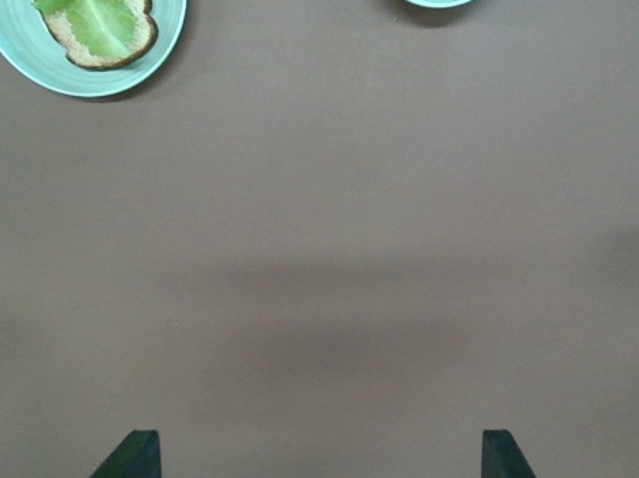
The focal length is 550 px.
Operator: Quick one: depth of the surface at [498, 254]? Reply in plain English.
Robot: The surface at [498, 254] sits about 565 millimeters away.
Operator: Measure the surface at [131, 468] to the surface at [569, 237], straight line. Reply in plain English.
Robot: Roughly 524 millimeters in a straight line.
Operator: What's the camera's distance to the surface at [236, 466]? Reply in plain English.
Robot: I'd say 633 millimeters.
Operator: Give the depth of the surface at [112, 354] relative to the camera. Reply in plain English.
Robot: About 617 millimeters.
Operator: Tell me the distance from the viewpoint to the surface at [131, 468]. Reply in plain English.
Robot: The camera is 136 millimeters from the surface at [131, 468].
